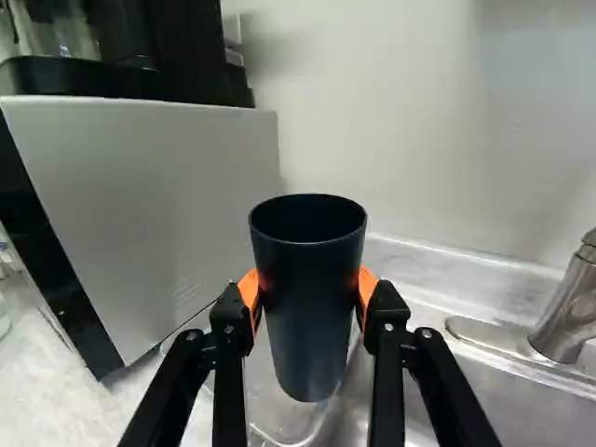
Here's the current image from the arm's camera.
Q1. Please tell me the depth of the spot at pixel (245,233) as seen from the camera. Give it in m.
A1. 0.405 m

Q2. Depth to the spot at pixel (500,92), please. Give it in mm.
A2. 311 mm

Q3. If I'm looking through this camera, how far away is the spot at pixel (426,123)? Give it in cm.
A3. 36.7 cm

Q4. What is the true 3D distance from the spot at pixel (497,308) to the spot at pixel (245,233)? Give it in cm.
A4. 46.6 cm

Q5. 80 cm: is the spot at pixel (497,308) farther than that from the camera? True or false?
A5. false

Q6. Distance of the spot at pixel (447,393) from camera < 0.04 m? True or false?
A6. false

